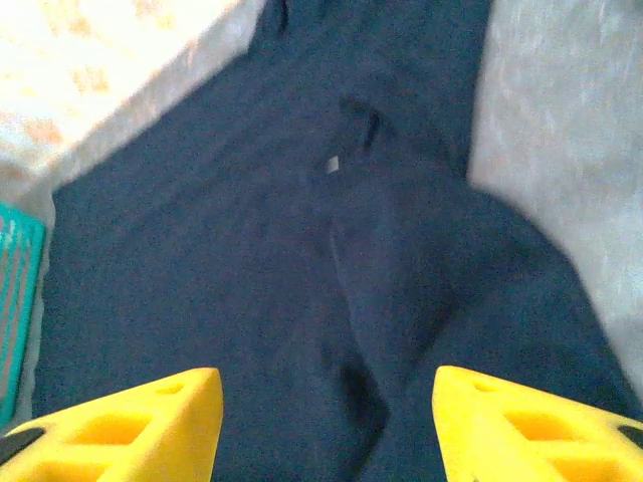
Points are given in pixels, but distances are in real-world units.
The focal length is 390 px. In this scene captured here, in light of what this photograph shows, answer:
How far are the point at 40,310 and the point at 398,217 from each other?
0.55 m

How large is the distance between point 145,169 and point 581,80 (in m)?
0.42

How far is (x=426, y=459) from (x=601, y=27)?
0.24 m

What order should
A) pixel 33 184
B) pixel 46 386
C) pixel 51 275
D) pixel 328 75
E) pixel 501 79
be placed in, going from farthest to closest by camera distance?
pixel 33 184
pixel 51 275
pixel 46 386
pixel 328 75
pixel 501 79

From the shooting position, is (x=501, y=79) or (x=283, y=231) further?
(x=283, y=231)

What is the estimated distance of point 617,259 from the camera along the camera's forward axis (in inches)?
7.02

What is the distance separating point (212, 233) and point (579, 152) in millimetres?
279

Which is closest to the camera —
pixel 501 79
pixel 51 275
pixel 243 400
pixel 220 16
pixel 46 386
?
pixel 501 79

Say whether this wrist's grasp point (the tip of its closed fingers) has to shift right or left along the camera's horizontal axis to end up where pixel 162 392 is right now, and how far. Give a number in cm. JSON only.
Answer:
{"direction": "left", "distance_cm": 3.3}

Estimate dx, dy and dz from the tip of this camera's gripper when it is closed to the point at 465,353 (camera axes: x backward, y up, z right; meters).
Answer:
(-0.098, -0.022, 0.068)

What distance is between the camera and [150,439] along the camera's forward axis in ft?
0.20

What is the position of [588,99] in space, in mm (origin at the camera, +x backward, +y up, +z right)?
(-199, 71, 135)

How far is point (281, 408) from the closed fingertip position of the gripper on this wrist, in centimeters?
19.3

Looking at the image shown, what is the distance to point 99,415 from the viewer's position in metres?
0.07

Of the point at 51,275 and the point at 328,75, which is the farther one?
the point at 51,275

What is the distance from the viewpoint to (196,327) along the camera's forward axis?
336 mm

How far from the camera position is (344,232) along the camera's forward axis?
0.814ft

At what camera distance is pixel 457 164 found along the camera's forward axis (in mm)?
232

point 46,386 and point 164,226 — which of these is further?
point 46,386

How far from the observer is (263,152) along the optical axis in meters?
0.34

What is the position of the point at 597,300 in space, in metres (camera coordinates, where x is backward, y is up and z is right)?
(-0.180, -0.029, 0.125)

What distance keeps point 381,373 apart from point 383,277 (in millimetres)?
49

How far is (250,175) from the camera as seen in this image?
33.8 centimetres

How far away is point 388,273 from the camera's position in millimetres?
209

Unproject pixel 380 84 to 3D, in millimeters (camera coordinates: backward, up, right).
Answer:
(-278, 109, 39)

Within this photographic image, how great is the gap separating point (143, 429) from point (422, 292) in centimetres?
16.0

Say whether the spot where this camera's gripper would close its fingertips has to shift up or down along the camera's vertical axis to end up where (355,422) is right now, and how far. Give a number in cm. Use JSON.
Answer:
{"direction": "down", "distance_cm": 7.2}
